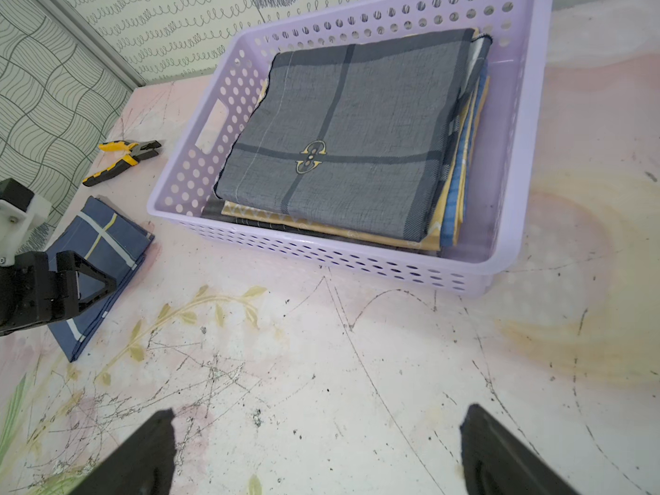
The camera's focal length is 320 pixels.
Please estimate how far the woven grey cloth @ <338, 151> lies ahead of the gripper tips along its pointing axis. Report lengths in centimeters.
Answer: 23.9
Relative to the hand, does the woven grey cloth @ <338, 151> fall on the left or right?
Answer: right
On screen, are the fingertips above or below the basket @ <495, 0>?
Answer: below
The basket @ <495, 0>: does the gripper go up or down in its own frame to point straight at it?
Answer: up
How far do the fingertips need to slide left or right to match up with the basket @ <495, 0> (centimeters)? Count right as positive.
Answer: 15.9
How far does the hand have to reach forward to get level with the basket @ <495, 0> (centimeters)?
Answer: 28.1
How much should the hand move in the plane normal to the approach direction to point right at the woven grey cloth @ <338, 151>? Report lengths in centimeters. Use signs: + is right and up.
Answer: [2.1, 2.9]
